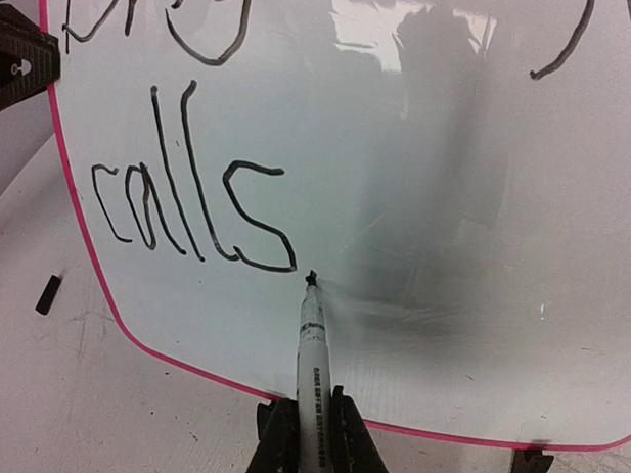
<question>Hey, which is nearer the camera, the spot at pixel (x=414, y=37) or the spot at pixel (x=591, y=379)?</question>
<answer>The spot at pixel (x=414, y=37).</answer>
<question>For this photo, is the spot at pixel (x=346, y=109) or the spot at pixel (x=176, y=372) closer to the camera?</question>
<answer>The spot at pixel (x=346, y=109).</answer>
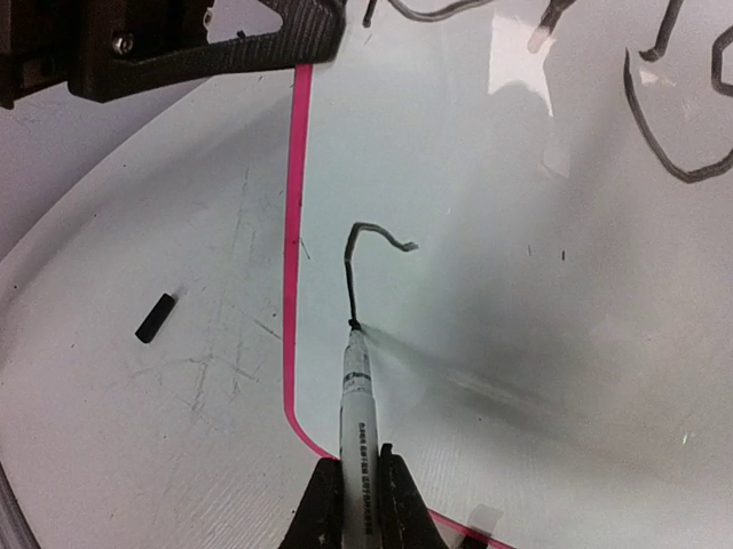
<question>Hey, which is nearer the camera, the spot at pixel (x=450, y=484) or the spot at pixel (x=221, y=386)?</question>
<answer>The spot at pixel (x=450, y=484).</answer>
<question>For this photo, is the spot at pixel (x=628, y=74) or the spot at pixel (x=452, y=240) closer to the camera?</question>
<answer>The spot at pixel (x=628, y=74).</answer>
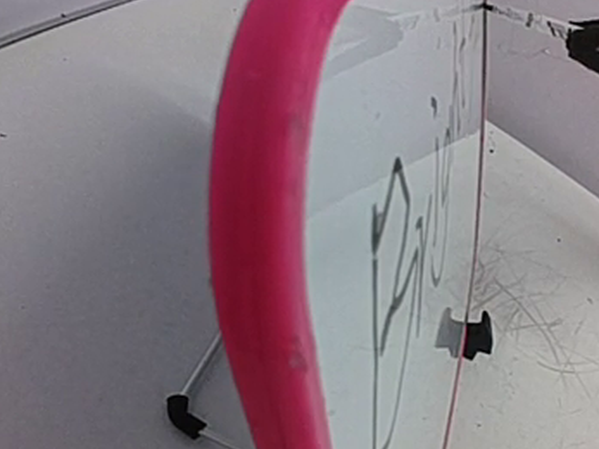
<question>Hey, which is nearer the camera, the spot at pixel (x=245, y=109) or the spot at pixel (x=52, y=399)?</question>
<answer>The spot at pixel (x=245, y=109).</answer>
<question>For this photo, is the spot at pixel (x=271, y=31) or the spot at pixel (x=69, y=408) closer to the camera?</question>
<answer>The spot at pixel (x=271, y=31).</answer>
